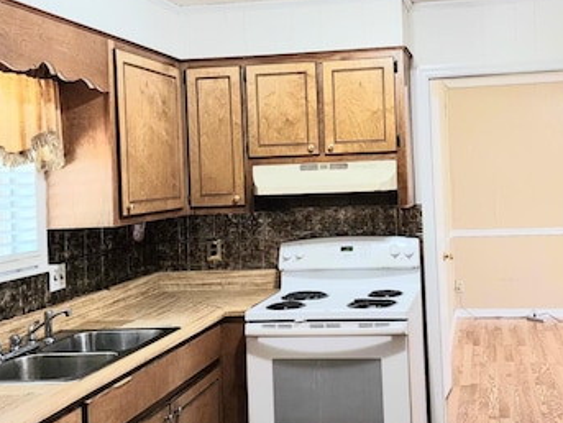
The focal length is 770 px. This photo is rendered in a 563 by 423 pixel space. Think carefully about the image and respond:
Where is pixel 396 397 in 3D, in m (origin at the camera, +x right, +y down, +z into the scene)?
(0.49, 0.79, 3.33)

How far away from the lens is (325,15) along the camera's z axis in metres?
3.77

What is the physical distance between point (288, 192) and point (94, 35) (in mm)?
1212

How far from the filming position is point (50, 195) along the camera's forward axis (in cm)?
339

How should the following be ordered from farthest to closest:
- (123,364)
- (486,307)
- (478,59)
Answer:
(486,307) → (478,59) → (123,364)

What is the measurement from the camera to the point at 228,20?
3892 millimetres

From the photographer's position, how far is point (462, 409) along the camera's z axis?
15.2ft

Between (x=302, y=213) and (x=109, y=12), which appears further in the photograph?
(x=302, y=213)

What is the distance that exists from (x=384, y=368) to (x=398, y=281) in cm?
69

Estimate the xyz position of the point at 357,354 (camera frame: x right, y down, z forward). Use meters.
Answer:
(0.33, 0.61, 3.34)

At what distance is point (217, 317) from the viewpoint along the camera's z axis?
3.51 m

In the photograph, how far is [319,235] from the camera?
4.12 meters

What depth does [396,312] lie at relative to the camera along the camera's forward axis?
3.34 m

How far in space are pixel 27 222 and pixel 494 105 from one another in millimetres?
4713

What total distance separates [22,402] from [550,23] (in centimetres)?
295

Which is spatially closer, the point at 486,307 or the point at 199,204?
the point at 199,204

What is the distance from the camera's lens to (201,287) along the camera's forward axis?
4.25 meters

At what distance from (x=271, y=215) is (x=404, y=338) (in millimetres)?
1150

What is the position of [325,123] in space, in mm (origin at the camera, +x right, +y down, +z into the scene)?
(218, -431, 3758)

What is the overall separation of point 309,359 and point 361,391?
0.86 ft

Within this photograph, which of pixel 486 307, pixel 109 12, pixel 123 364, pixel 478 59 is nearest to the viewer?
pixel 123 364

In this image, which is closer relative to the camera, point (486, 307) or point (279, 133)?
point (279, 133)

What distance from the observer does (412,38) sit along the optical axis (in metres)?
3.95
